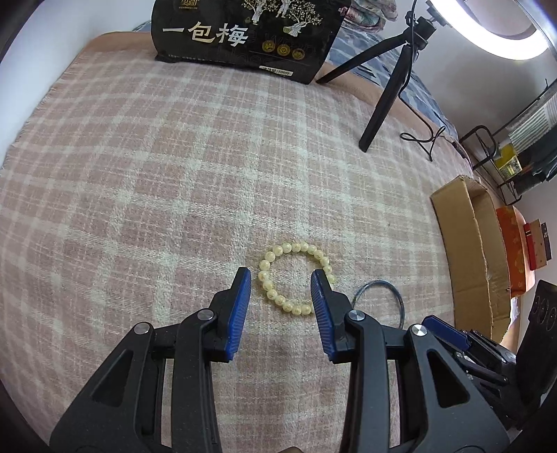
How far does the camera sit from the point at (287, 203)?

Estimated at 7.1 in.

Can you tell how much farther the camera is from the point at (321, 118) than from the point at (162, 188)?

3.6 in, approximately.

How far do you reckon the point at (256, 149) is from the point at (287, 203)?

2.3 in or so.

